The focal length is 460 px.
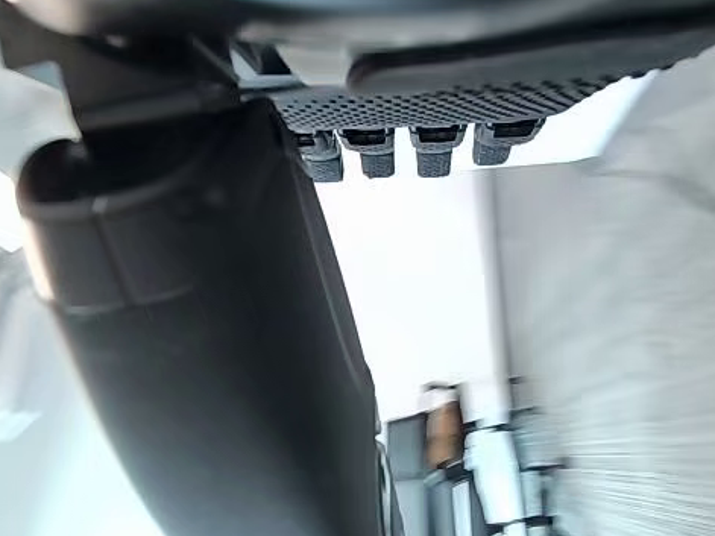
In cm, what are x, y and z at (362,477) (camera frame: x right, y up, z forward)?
(0.1, -3.3, 7.2)

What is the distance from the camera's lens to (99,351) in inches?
2.14

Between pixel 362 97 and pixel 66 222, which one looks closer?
pixel 66 222

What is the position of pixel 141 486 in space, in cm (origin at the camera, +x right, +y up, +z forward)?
(-2.9, -3.0, 6.6)

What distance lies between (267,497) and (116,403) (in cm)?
2.5

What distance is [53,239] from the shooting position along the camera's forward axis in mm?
49

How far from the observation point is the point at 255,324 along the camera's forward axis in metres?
0.055

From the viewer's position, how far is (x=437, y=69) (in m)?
0.065

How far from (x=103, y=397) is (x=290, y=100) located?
0.052 metres

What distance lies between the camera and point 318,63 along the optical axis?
0.063m

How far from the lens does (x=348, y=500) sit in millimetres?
70

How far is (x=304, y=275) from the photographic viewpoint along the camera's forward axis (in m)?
0.058

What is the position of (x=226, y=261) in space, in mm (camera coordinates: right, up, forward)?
(-14, 1, 51)

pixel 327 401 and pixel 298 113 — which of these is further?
pixel 298 113

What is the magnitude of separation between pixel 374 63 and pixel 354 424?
5.2cm

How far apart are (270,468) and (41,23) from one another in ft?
0.198

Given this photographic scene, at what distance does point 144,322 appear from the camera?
0.175 feet

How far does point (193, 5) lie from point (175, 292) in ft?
0.101

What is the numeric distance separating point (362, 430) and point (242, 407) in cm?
2.1

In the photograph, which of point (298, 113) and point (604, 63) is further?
point (298, 113)

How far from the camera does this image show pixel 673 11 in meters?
0.047
